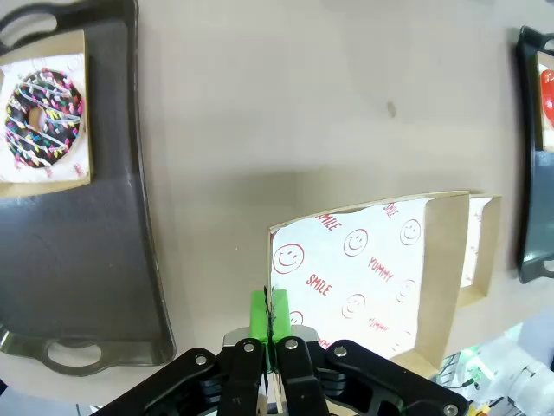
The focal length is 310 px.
Relative to the camera, is the sprinkled chocolate donut at <43, 120> farther off than pixel <249, 270>?
1: No 2: Yes
1
Hey, which is nearer the camera, pixel <210, 56> or pixel <254, 253>?
1: pixel <254, 253> 2: pixel <210, 56>
2
Which is farther from the spot the photo was taken from, pixel <404, 170> or pixel <150, 106>?
1: pixel <404, 170> 2: pixel <150, 106>
1
